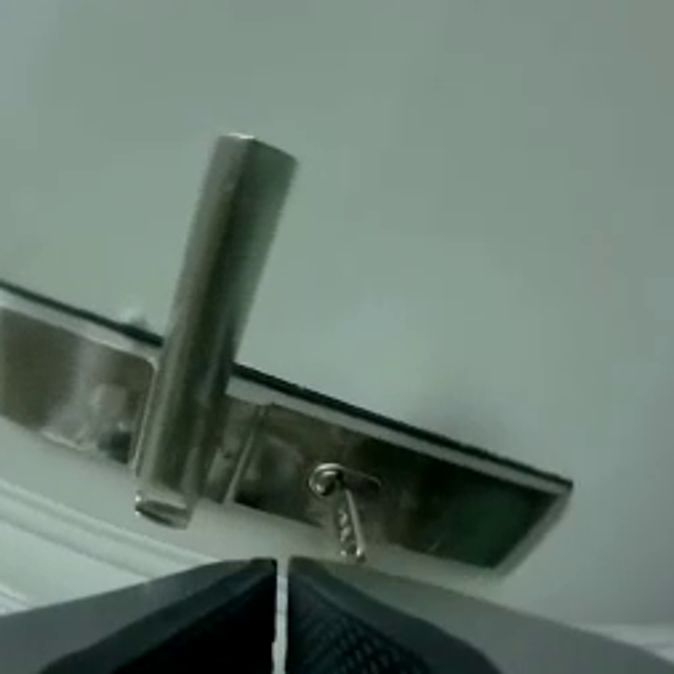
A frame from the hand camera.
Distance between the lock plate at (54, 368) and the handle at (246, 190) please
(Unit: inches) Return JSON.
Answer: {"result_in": 5.5}
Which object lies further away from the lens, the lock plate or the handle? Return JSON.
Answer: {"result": "lock plate"}
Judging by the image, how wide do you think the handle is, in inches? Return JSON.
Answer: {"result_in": 0.7}
